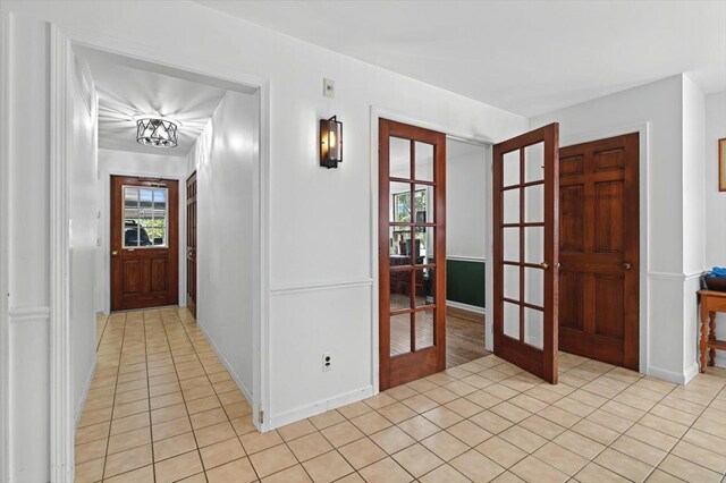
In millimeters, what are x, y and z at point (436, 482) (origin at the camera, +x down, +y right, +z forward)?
(1233, 374, 1827)

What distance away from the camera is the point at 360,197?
109 inches

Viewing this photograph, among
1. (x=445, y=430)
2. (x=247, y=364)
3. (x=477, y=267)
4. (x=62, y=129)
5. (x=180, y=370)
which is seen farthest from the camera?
(x=477, y=267)

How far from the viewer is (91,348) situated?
3178 mm

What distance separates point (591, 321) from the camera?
143 inches

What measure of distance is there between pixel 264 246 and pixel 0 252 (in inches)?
48.1

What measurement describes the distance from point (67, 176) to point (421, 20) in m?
2.18

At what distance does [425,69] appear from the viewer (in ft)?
9.54

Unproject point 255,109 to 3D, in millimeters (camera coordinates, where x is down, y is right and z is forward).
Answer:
(-884, -717, 2389)

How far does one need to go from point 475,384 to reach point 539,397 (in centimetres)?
48

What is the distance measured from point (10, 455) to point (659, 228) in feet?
15.2

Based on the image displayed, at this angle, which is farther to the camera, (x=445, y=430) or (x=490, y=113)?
(x=490, y=113)

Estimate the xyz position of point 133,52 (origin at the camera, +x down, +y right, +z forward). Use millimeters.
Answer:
(-1000, -1216, 1891)

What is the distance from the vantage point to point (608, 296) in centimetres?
349

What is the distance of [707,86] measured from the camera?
3.32m

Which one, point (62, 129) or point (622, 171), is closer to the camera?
point (62, 129)

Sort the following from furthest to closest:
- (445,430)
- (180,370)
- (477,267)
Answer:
(477,267) → (180,370) → (445,430)

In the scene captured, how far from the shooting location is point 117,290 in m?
5.80

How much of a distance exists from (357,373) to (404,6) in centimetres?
251

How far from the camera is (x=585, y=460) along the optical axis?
199 cm

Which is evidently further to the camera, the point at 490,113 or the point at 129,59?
the point at 490,113

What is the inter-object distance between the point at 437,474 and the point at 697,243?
3.31m

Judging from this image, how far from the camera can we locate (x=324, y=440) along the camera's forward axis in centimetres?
221
